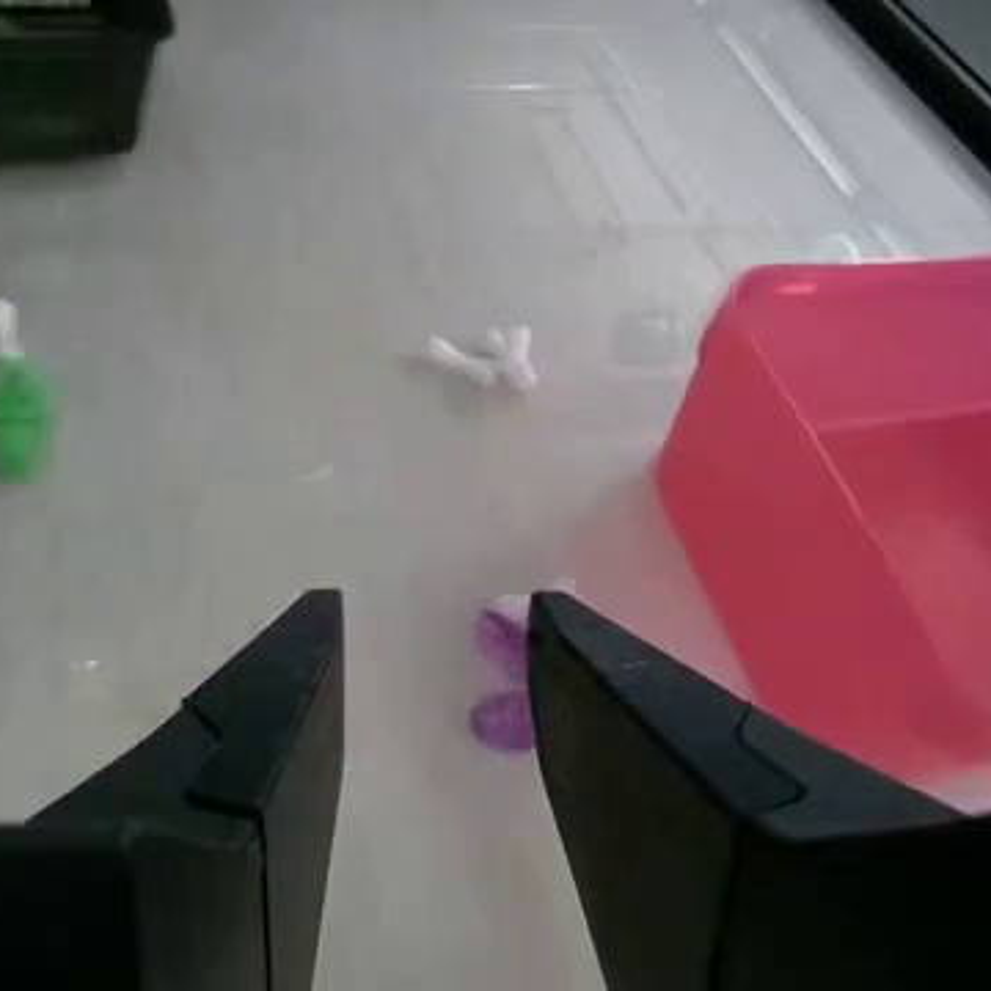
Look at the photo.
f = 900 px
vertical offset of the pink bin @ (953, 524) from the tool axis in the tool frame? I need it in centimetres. down by 5.3 centimetres
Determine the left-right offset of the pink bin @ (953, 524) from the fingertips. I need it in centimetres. right by 17.1 centimetres
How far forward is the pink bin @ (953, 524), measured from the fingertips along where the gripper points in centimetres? about 16.2 centimetres
